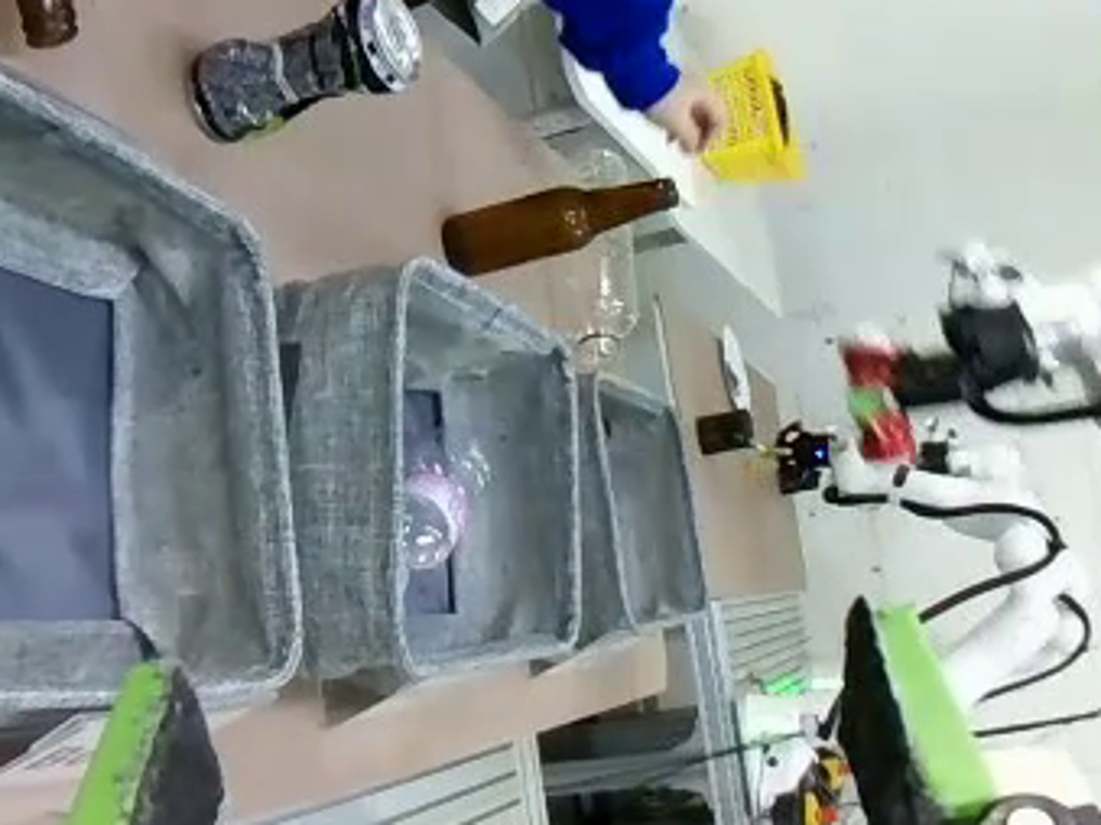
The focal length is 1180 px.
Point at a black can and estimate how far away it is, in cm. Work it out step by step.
Position in the image: (254, 89)
Endpoints: (191, 100), (418, 30)
Span in pixels = √((418 - 191)² + (100 - 30)²) = 238 px
Actual span ≈ 13.6 cm
Distance from the camera = focal length × actual span / span in pixels = 1180 × 13.6 / 238 = 67.4 cm
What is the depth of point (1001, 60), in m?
2.978
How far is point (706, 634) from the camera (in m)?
2.006
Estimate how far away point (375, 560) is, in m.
0.570
